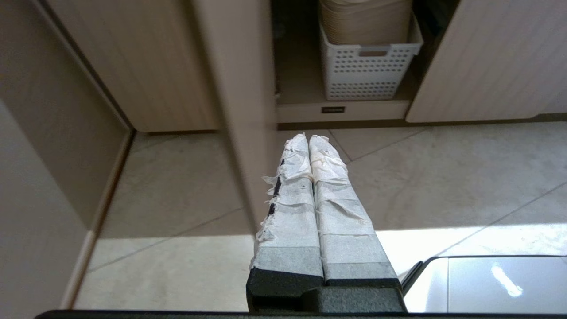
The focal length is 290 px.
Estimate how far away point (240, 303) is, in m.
0.671
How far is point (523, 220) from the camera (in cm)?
76.2
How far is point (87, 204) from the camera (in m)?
0.744
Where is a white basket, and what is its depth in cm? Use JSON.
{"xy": [363, 72], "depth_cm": 83.7}
